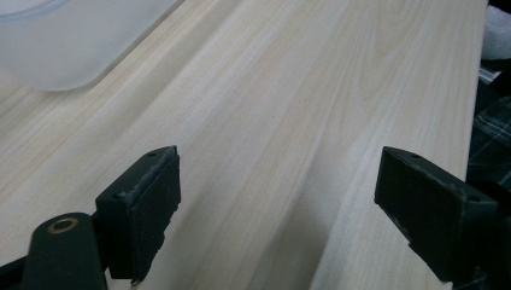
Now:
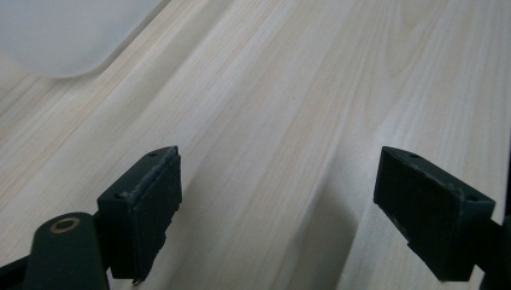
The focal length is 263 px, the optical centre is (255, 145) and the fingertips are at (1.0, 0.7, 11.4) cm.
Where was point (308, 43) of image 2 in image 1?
[289, 66]
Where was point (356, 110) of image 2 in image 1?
[330, 130]
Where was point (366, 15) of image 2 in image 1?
[344, 42]
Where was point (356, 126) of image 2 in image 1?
[329, 144]
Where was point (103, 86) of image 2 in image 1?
[94, 99]
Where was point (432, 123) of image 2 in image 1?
[399, 144]
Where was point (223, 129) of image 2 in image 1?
[207, 144]
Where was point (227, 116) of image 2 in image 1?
[211, 132]
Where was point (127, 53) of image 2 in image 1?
[118, 69]
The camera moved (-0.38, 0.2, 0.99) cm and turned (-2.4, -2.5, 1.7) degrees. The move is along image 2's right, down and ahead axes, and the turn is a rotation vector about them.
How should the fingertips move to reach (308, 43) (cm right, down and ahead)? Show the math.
Match in image 1: (289, 66)
Lens distortion: small
With the camera's turn undone = (289, 66) rotated by (2.4, 2.5, -1.7) degrees = (299, 52)
Disparity in x = 299 - 308 = -9 px, too small to triangulate
Depth ≈ 15.0 cm
Right of the camera = (x - centre x) · depth / focal length = (308 - 255) · 15.0 / 263 = 3.0 cm
Down from the camera = (y - centre y) · depth / focal length = (43 - 145) · 15.0 / 263 = -5.8 cm
Offset = (right, down, depth) - fingertips = (3.0, -5.8, 15.0) - (1.0, 0.7, 11.4) = (2.0, -6.5, 3.6) cm
Would the fingertips close on that exact spot? no
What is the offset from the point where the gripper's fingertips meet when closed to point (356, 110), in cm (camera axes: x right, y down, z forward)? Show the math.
Match in image 1: (330, 130)
Lens distortion: small
With the camera's turn undone = (330, 130) rotated by (2.4, 2.5, -1.7) degrees = (342, 116)
Disparity in x = 342 - 356 = -14 px
Pixels from centre = 342 - 255 = 87 px
Depth = (focal length · move right - pixels from centre · move ahead) / disparity = (263 · (-0.38) - 87 · 0.99) / (-14) = (-99.94 - 86.13) / (-14) = -186.07 / (-14) = 13.3 cm
Right of the camera = (x - centre x) · depth / focal length = (356 - 255) · 13.3 / 263 = 5.1 cm
Down from the camera = (y - centre y) · depth / focal length = (110 - 145) · 13.3 / 263 = -1.8 cm
Offset = (right, down, depth) - fingertips = (5.1, -1.8, 13.3) - (1.0, 0.7, 11.4) = (4.1, -2.5, 1.9) cm
Would the fingertips close on that exact spot? no
